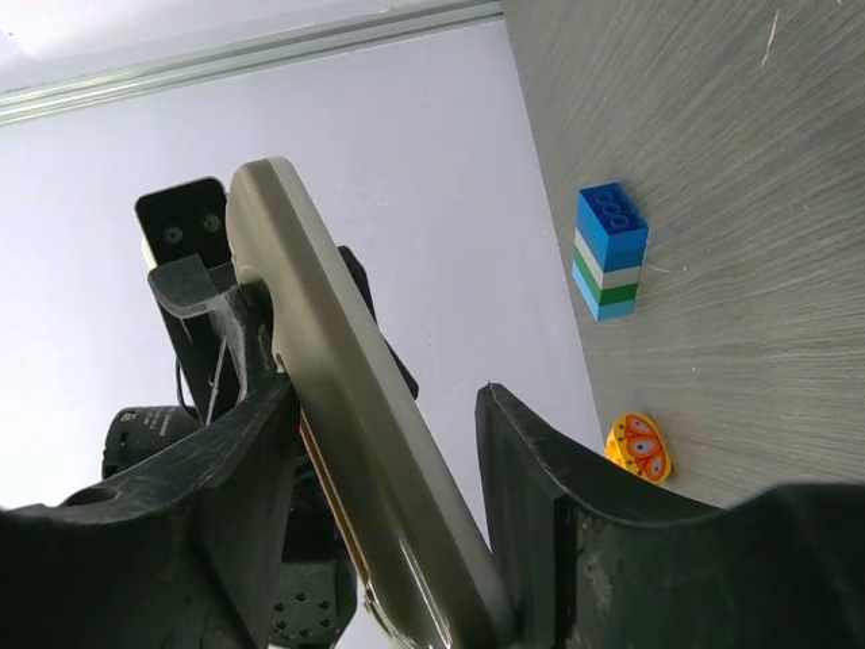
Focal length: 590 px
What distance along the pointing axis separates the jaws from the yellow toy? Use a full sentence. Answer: Counting only the direction the gripper points, the yellow toy is ahead of the jaw tips by 6 in.
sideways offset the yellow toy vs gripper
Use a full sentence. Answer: The side-to-side move that centers the gripper on the yellow toy is 8 in to the right.
